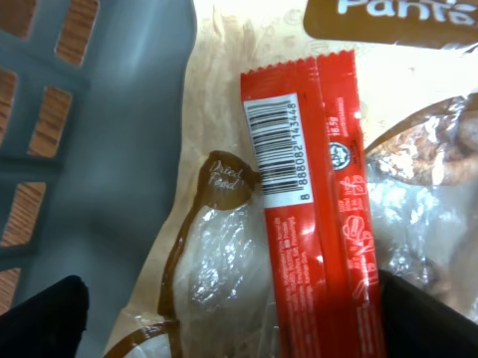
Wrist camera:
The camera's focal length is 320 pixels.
What's the planar correction from the current tool axis to the barcode seen at (x=273, y=114)?

right: 0.5 in, up: 2.0 in

Estimate the camera's range to the barcode seen at (x=273, y=114).

about 3.4 in

what's the side-to-side gap from the fingers to the red packet seen at (x=324, y=332)

right: 1.0 in

